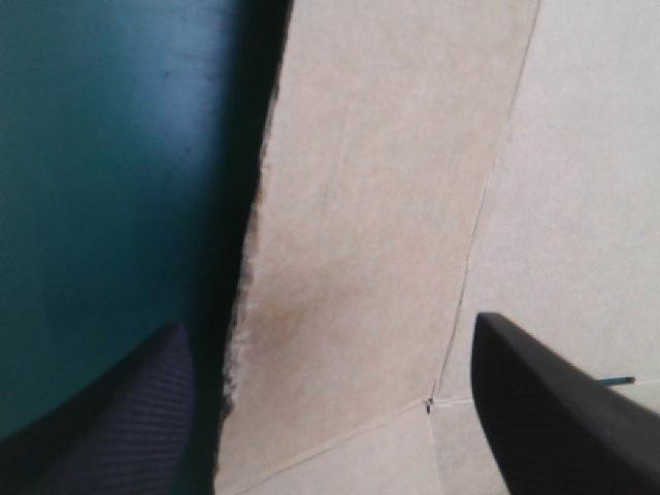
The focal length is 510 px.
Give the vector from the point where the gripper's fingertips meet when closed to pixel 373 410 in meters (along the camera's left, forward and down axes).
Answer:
(-0.016, 0.066, 0.037)

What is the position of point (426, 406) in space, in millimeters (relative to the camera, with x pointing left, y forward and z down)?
(-40, 202, 73)

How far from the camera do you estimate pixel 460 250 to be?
0.614 feet

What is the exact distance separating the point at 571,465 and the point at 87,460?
69 mm

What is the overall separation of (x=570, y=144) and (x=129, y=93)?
0.157m

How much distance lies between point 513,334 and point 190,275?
92 mm

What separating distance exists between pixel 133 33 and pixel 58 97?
0.025 metres

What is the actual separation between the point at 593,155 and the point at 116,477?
19.4 cm

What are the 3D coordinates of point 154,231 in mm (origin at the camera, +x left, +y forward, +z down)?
(48, 144, 3)

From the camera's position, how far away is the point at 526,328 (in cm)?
21.3

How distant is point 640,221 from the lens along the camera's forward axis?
0.221 metres

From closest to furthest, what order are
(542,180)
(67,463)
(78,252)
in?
(67,463) → (78,252) → (542,180)

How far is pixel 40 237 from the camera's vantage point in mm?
134

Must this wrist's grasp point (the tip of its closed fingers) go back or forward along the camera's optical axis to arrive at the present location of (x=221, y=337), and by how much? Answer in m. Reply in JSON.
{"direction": "forward", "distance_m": 0.039}

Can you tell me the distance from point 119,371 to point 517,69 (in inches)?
6.06

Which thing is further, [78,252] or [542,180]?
[542,180]

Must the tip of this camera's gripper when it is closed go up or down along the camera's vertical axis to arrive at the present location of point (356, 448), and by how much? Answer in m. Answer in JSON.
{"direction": "down", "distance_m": 0.050}

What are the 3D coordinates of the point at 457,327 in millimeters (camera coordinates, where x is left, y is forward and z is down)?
(-51, 197, 41)

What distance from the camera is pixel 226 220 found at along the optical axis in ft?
0.494

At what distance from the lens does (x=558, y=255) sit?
0.208 meters

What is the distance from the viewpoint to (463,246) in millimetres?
187

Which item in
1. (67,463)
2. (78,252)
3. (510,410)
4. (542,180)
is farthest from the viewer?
(542,180)

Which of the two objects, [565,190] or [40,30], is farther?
[565,190]

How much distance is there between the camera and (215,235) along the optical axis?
0.494ft

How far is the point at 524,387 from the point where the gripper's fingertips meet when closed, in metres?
0.044

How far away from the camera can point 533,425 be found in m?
0.089
